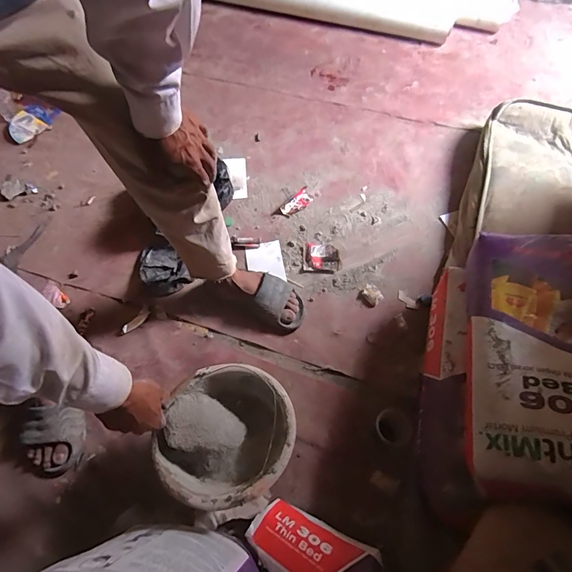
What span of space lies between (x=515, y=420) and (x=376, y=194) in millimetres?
821

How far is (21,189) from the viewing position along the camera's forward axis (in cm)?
121.1

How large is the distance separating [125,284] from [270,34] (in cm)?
135.5

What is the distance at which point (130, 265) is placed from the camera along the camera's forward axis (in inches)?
42.00

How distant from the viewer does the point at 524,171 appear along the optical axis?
1.069 m

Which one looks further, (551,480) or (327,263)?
(327,263)

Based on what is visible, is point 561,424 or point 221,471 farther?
point 221,471

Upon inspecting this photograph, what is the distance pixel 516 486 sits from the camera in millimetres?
534

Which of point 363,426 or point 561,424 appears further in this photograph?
point 363,426

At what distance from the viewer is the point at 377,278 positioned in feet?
3.368

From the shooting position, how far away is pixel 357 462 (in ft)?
2.578

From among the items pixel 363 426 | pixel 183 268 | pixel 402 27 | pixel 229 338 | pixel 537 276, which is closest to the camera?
pixel 537 276

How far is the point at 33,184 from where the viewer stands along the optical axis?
48.08 inches

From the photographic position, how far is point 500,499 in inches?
21.45

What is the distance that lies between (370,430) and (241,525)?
0.339 metres

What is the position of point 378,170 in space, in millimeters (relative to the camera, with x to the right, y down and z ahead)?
(318, -394, 1254)

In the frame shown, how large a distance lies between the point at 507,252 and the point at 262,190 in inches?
29.11

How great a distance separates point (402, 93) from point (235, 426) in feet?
4.683

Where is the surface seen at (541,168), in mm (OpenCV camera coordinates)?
(786, -360, 1116)

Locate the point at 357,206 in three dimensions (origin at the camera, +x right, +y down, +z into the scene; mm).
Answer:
(226, -249, 1153)

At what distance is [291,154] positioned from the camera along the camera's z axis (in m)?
1.282

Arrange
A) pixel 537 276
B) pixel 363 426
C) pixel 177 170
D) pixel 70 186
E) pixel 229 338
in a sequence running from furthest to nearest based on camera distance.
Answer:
pixel 70 186, pixel 229 338, pixel 363 426, pixel 537 276, pixel 177 170

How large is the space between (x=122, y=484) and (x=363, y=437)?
1.792 ft
